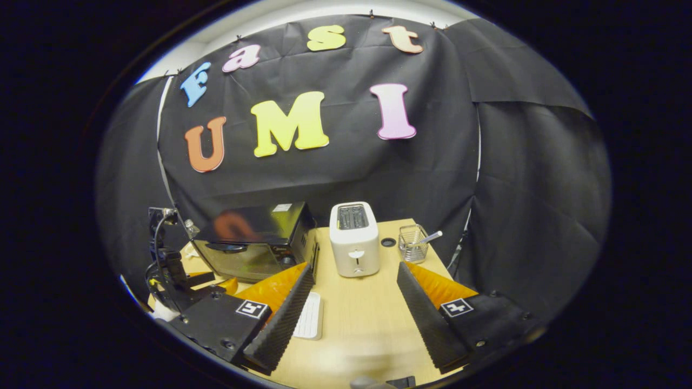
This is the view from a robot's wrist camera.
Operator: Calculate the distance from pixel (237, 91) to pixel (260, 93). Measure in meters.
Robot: 0.157 meters
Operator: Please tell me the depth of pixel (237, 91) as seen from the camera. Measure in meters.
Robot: 0.561 meters
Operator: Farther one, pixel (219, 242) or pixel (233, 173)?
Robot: pixel (233, 173)
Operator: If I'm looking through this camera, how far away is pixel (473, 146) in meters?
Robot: 0.636 meters
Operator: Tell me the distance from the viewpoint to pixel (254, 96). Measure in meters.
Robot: 0.592 meters
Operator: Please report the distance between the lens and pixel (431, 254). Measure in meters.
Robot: 0.480 meters
